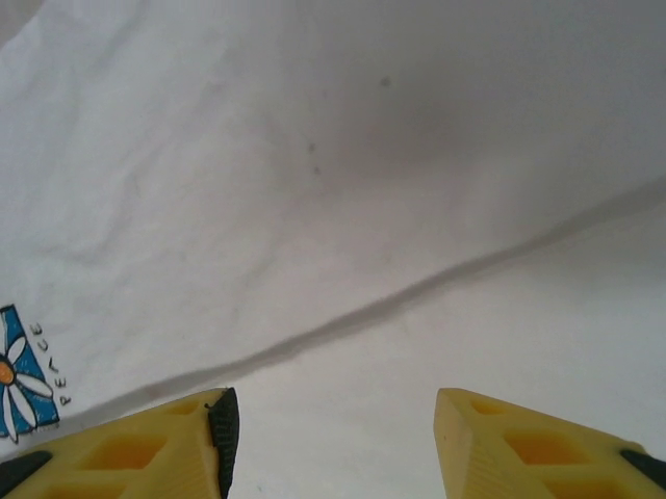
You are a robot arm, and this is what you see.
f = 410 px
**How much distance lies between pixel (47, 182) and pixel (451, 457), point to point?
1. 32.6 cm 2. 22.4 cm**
2

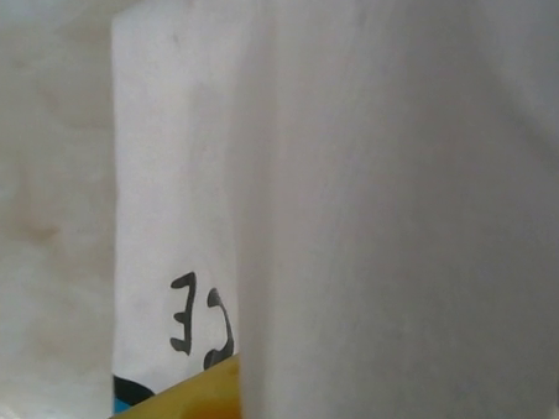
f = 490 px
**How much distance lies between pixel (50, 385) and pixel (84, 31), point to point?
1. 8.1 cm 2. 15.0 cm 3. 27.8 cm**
2

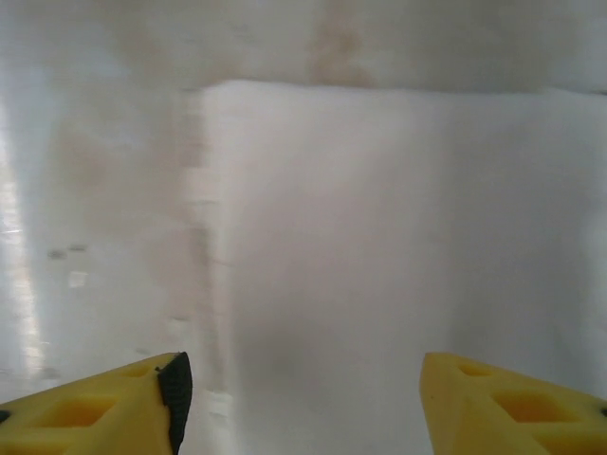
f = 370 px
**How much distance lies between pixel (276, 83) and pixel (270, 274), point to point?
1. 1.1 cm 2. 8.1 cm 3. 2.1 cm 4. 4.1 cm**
2

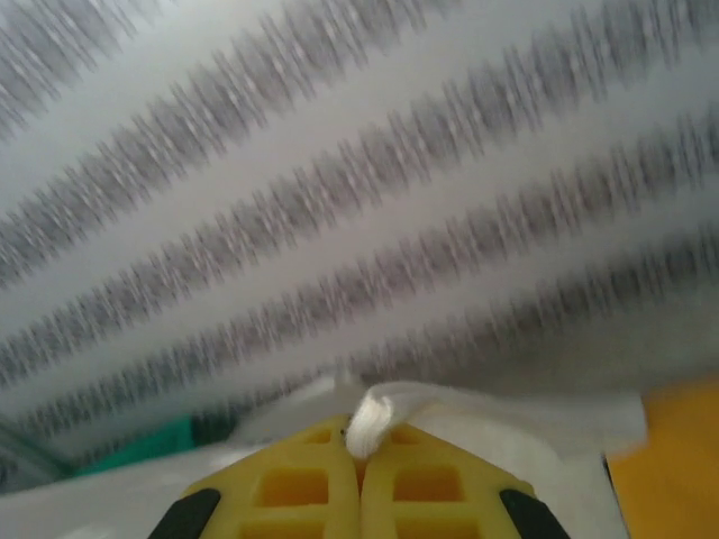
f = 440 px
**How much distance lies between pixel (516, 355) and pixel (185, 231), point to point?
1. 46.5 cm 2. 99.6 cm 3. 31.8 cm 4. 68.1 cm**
1

